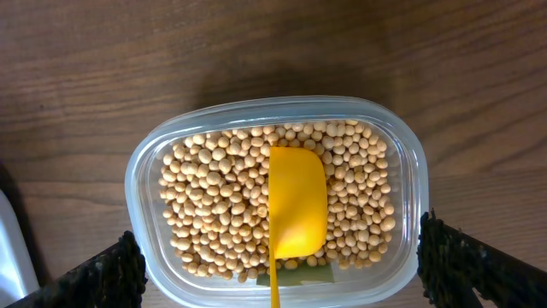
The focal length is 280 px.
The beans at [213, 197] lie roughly 7.8 cm from the fingertips.
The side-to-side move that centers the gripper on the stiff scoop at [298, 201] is 1.4 cm right.
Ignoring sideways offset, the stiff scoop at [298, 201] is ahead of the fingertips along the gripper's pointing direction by 5.2 cm.
